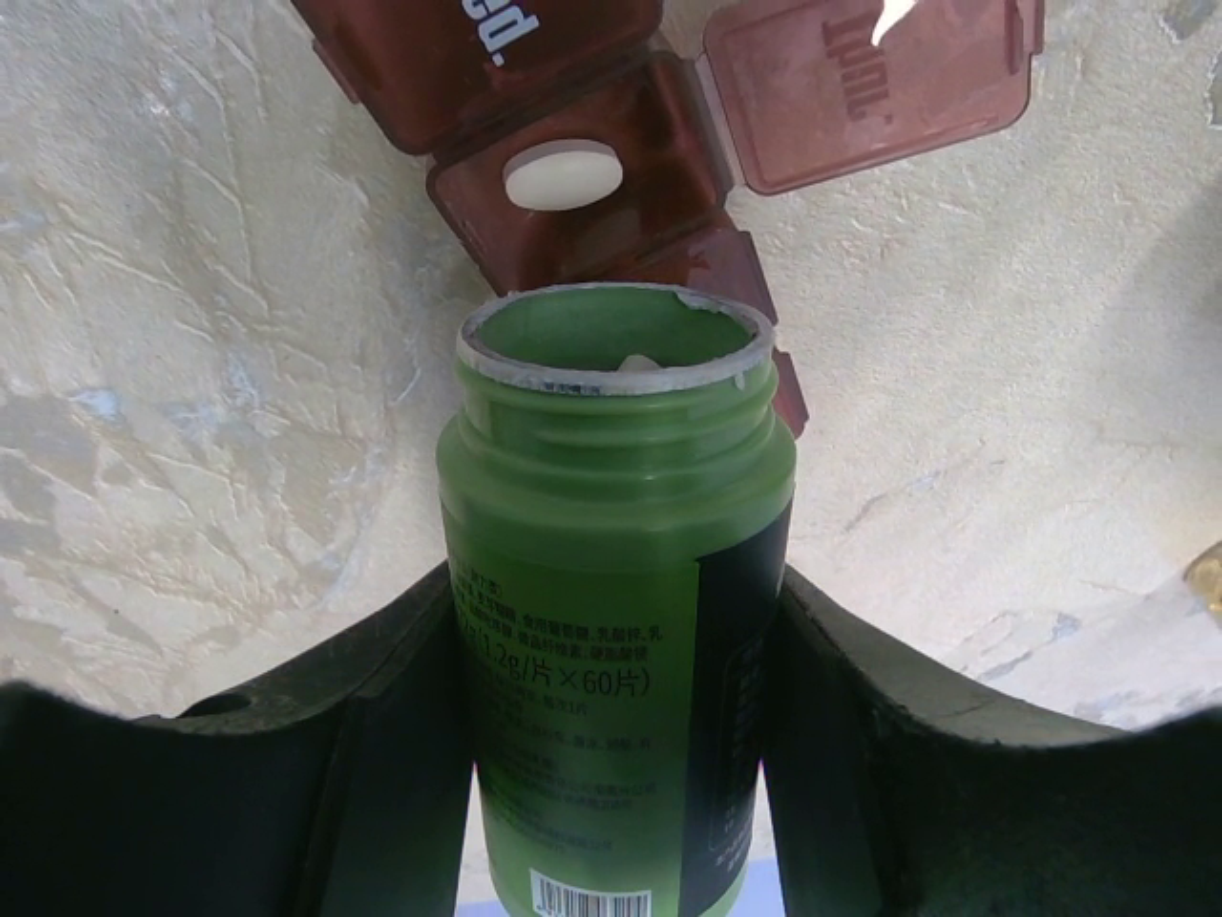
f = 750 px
(1) What does the white pill at (x=562, y=172) measure lengthwise in mm? Number only.
Solution: 17
(2) I'm about to grab the white pill at (x=562, y=172). How wide is it in mm? Number only.
Solution: 10
(3) Quick one: depth of the white pill at (x=562, y=172) in mm? Number only.
Solution: 110
